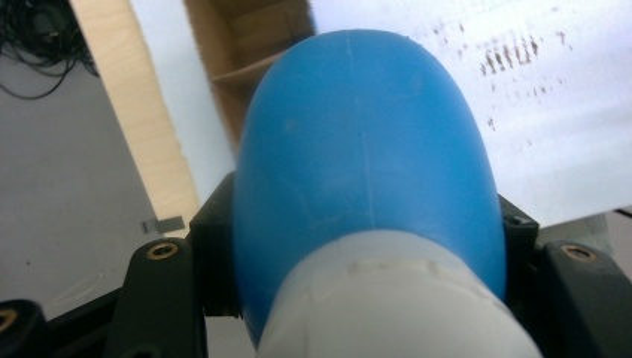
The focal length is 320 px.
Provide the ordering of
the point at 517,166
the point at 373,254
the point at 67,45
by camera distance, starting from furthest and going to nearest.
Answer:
the point at 67,45 → the point at 517,166 → the point at 373,254

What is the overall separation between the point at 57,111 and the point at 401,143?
4.667ft

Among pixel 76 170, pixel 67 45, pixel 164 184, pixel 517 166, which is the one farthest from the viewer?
pixel 76 170

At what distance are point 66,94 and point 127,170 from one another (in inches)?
12.97

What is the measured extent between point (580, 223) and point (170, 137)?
0.671 meters

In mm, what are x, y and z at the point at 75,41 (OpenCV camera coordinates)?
(-807, -463, 1074)

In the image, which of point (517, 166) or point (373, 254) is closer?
point (373, 254)

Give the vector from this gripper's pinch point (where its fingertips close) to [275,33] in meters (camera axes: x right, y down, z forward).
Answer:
(-0.062, -0.193, 0.298)

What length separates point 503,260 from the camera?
0.250 ft

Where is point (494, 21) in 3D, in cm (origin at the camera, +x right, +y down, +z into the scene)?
(22.2, -19.7, 40.1)

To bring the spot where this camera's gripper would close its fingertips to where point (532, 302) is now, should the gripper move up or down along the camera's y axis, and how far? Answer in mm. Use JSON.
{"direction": "down", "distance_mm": 21}

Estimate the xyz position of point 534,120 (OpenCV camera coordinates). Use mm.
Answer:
(286, -78, 421)

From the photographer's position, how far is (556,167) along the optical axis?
431 millimetres

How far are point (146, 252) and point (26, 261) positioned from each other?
1612 millimetres

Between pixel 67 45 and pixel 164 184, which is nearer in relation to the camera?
pixel 164 184

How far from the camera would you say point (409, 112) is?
7.4cm

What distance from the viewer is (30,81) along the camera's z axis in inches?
43.64

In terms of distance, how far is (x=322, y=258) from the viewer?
0.063 meters

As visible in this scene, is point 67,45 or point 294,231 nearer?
point 294,231

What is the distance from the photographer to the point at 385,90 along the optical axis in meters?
0.076

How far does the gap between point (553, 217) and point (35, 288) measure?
1.683m

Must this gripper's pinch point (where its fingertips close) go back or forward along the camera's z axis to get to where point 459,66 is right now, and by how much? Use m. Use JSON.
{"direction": "forward", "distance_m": 0.299}

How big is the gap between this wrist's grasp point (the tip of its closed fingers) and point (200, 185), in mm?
397

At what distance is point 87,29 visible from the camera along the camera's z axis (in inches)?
17.63

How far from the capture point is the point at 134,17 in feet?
1.438

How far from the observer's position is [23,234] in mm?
1213

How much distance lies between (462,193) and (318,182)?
1.28 inches
